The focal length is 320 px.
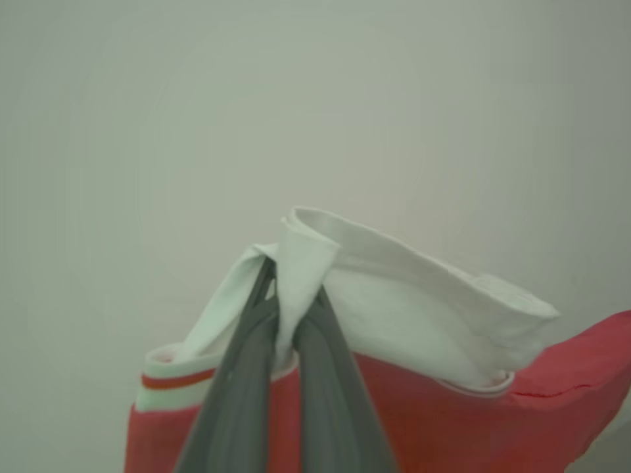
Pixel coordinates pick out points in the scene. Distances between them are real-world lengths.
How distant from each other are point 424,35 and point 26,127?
46.5 cm

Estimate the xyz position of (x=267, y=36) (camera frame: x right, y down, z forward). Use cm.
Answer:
(-4.9, -20.9, 33.0)

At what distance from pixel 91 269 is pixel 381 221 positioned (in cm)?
31.7

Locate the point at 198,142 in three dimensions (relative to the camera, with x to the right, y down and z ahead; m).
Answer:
(-0.113, -0.091, 0.300)

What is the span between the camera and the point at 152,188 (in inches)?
11.11

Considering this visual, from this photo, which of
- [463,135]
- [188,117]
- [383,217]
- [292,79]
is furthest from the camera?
[463,135]

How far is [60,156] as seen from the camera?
0.249m

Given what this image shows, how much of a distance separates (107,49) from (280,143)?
17.9 centimetres

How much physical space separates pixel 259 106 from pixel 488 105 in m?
0.357

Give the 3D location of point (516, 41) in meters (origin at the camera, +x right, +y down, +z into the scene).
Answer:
(0.288, -0.279, 0.477)

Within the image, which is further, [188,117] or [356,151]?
[356,151]

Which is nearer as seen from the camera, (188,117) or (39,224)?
(39,224)

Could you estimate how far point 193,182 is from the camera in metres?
0.299

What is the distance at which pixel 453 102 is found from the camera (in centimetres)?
46.9

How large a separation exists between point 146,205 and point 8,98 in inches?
5.50

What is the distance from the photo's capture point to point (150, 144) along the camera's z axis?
0.281 m

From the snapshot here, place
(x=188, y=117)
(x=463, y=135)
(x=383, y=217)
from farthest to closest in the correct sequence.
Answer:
(x=463, y=135) → (x=383, y=217) → (x=188, y=117)

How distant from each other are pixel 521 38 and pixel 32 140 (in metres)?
0.618

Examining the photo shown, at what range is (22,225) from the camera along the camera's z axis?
0.777 ft

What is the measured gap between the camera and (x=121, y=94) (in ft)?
0.886

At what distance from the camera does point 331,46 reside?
0.380 m

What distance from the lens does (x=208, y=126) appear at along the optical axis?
303mm
